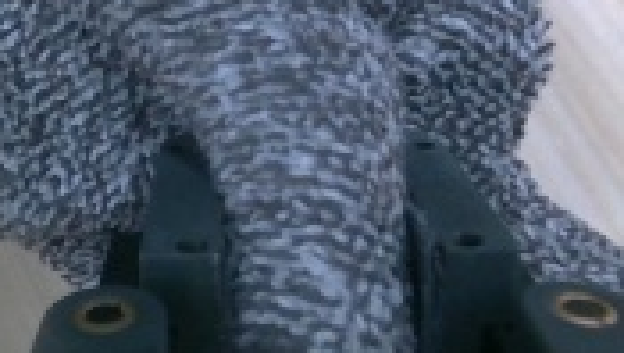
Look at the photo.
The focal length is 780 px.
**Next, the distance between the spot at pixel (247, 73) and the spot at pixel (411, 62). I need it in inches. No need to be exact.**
~1 in

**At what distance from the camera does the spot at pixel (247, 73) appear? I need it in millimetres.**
~83 mm

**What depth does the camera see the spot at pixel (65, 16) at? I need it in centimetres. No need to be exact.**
~8 cm

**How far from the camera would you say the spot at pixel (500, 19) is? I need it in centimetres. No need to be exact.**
~10 cm

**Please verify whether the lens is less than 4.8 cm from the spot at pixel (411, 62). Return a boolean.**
false

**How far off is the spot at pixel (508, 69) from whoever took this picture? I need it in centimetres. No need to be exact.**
~10 cm

